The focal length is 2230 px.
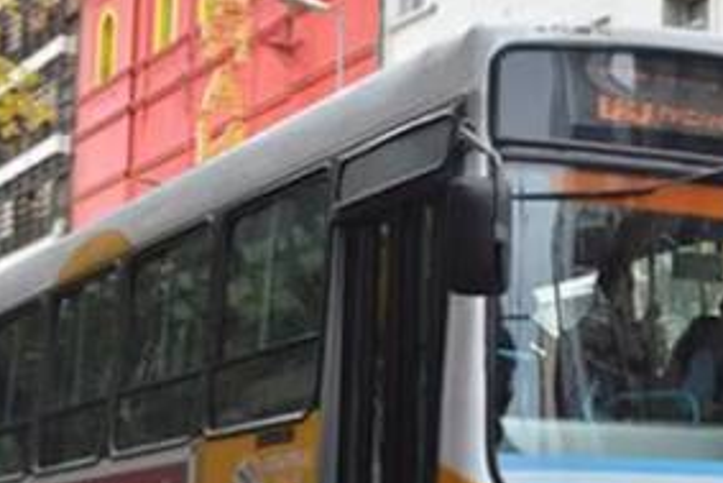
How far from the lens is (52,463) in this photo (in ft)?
43.7

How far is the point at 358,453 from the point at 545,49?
190 centimetres

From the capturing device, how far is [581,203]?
8966 millimetres

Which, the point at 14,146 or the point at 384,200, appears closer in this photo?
the point at 384,200

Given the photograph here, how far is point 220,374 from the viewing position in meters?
11.0

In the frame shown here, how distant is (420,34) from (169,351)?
27.3 m

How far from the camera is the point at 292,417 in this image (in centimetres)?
1011

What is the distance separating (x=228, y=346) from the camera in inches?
432

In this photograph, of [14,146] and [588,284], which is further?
[14,146]

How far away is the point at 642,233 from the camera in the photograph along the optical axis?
29.6 feet

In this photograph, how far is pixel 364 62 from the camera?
4049 cm

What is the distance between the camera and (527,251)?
8.87m

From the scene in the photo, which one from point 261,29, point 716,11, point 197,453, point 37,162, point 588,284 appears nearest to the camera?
point 588,284

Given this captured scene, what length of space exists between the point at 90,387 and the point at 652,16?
2089 cm

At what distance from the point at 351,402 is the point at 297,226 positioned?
119cm

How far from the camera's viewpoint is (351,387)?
9.69m

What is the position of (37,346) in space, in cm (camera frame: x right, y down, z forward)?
(-201, 65, 1392)

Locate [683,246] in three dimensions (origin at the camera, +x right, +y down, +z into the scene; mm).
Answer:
(1312, 20, 9053)

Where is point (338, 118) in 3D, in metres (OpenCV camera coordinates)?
(-0.11, -0.57, 10.38)

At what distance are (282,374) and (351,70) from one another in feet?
101

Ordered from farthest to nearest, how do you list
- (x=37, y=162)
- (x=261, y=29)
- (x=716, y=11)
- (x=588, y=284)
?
(x=37, y=162), (x=261, y=29), (x=716, y=11), (x=588, y=284)

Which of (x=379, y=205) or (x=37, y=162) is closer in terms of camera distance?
(x=379, y=205)

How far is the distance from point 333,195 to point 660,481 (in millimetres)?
2294
